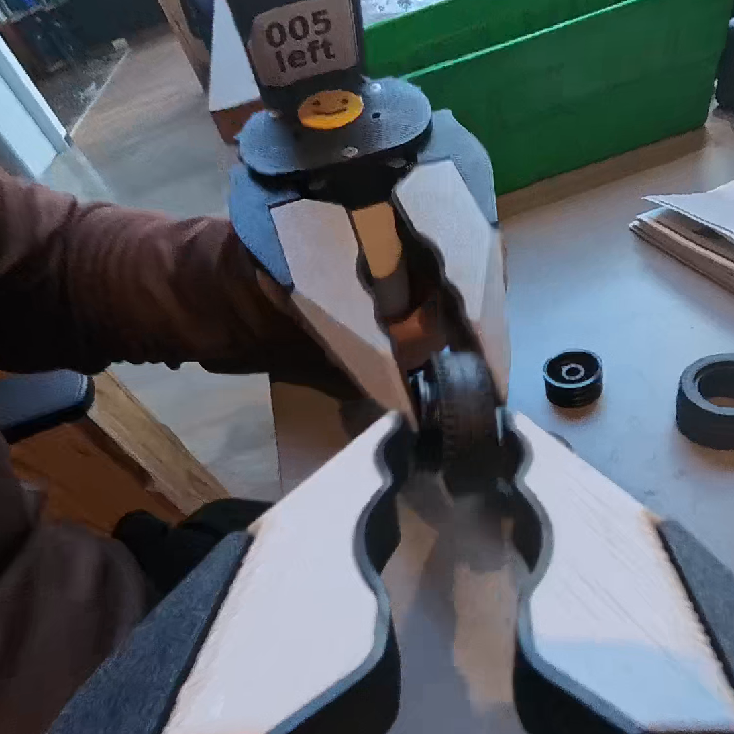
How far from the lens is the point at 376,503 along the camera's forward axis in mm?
98

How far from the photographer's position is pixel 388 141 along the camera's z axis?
0.218 metres

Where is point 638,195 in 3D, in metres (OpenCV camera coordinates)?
(0.207, -0.126, 0.410)

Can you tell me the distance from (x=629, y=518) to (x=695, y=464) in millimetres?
166

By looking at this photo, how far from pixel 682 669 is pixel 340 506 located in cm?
6.2

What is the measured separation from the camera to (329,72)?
0.243 metres

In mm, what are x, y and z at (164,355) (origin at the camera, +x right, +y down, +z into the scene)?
(-129, -1, 395)

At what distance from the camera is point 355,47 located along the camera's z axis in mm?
236

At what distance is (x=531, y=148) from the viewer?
0.458 metres

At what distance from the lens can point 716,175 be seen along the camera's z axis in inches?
15.61

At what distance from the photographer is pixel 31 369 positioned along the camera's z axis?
43.8 centimetres

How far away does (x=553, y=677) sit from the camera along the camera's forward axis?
0.195ft

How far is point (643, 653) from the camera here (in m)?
0.061

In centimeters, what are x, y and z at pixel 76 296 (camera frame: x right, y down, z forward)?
(-17.7, -3.7, 39.6)
